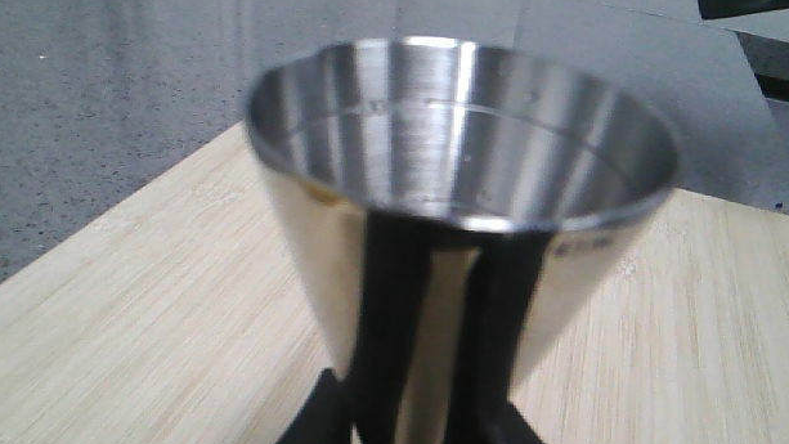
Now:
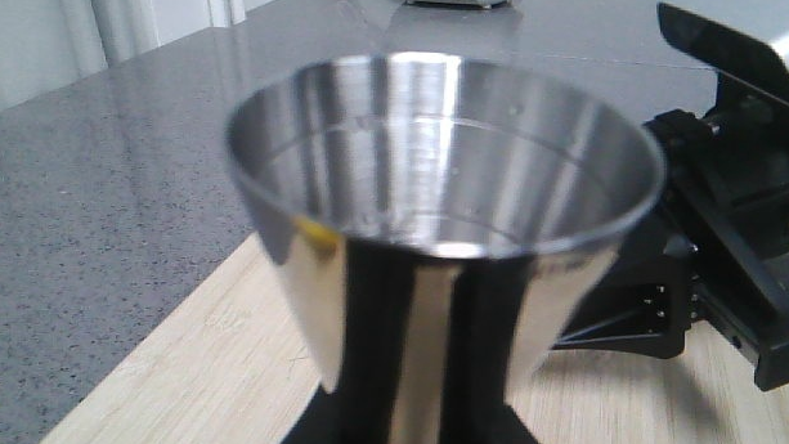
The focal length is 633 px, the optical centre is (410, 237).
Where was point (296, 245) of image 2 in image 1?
moved
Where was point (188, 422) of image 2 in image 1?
[170, 284]
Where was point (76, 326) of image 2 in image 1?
[48, 185]
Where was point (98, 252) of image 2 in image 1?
[77, 118]
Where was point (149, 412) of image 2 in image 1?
[126, 269]
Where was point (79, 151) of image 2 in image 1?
[62, 20]
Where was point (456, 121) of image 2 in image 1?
moved
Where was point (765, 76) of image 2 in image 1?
out of view
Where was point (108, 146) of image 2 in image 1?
[95, 19]
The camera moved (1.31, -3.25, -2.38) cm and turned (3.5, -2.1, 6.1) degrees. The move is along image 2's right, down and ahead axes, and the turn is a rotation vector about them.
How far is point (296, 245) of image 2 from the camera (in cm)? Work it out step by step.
Match in image 1: it moved, so can't triangulate
Depth ≈ 6.4 cm
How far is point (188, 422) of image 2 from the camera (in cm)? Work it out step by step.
Match in image 1: (170, 284)
Lens distortion: small
Corrected for the turn = (170, 284) rotated by (-3.5, 2.1, -6.1) degrees = (203, 346)
Shift in y = 346 − 422 = -76 px
Pixels from centre = 346 − 237 = 109 px
Depth = (focal length × move down − pixels from centre × move ahead) / shift = (633 × (-3.25) − 109 × (-2.38)) / (-76) = (-2057.25 − (-259.42)) / (-76) = -1797.83 / (-76) = 23.7 cm
